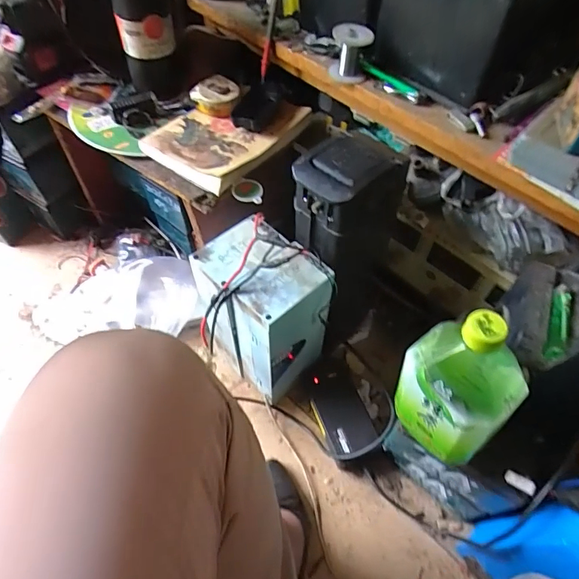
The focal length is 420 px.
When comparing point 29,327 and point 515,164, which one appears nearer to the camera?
point 515,164

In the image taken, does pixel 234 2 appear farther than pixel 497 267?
Yes

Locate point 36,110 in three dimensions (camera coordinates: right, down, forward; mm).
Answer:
(-395, -279, 653)

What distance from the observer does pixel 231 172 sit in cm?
55.2

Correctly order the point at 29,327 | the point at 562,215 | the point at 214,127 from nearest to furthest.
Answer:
the point at 562,215 → the point at 214,127 → the point at 29,327

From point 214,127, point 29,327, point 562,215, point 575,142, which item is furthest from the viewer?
point 29,327

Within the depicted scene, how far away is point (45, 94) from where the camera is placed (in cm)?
67.3

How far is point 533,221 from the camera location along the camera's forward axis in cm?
52.7

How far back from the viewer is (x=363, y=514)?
2.001ft

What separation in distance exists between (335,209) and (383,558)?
1.592 feet

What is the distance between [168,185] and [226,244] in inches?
5.09

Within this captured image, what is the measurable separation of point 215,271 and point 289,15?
0.410 meters

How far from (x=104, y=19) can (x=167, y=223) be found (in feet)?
1.110

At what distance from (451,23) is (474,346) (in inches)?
15.55

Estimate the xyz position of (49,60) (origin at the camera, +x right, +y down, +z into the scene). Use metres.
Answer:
(-0.398, -0.381, 0.697)

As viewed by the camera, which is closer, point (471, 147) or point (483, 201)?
point (471, 147)

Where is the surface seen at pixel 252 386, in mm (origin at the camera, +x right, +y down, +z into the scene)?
(-62, 160, 695)

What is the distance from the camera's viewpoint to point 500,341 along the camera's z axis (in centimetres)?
32.0

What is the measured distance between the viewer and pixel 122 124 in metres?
0.642

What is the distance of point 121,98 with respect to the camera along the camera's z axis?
0.674 metres

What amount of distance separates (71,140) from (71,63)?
0.408 ft

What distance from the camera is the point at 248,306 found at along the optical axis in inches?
19.58

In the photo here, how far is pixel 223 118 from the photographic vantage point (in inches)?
24.89
